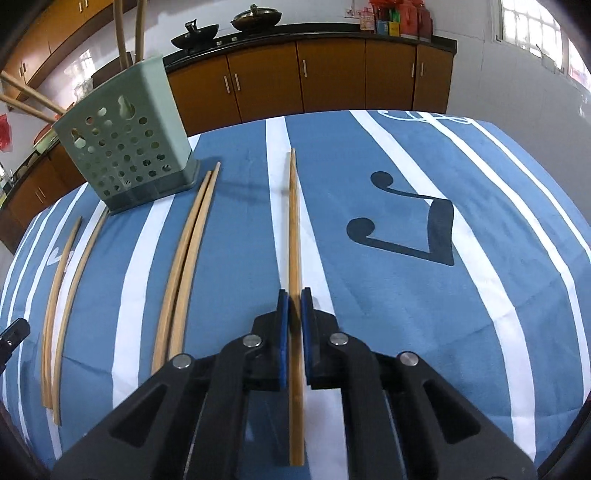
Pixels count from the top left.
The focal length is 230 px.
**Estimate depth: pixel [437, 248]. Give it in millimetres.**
I'd say 140 millimetres.

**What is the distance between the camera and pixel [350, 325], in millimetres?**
117 millimetres.

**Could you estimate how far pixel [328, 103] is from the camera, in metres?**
1.189 metres.

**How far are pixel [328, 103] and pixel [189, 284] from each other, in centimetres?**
138.6 centimetres or so.

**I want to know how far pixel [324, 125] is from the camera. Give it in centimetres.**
Looks like 27.5 centimetres.

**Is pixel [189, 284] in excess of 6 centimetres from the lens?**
yes

